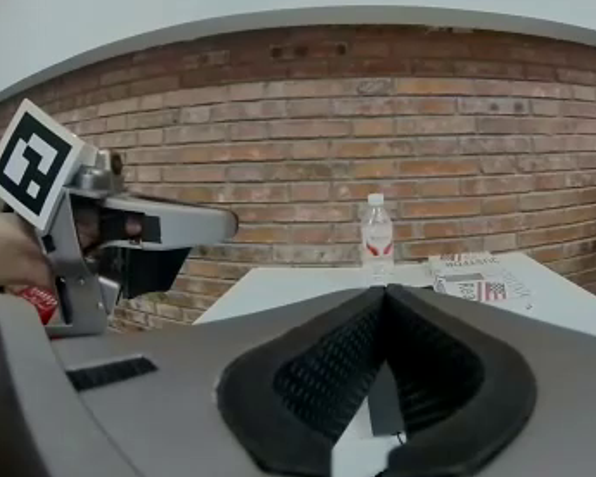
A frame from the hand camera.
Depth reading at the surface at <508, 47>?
17.9 inches
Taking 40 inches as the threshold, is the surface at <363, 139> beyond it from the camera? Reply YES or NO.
NO
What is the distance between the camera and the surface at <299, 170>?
28.6 inches
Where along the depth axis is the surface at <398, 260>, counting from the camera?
28.5 inches
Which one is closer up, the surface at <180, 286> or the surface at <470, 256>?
The surface at <470, 256>
